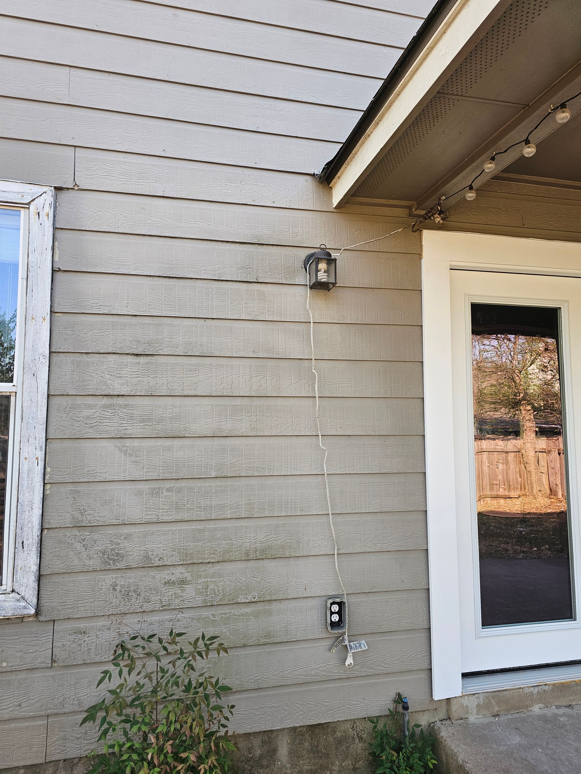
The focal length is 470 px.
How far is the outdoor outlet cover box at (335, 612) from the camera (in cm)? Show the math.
Opposite edges: (336, 597), (335, 633)
Real size ≈ 14.3 cm
Size in pixels = sqrt((336 - 335)^2 + (633 - 597)^2) = 36 px
Distance from the camera = focal length * real size / size in pixels = 470 * 14.3 / 36 = 186.7 cm
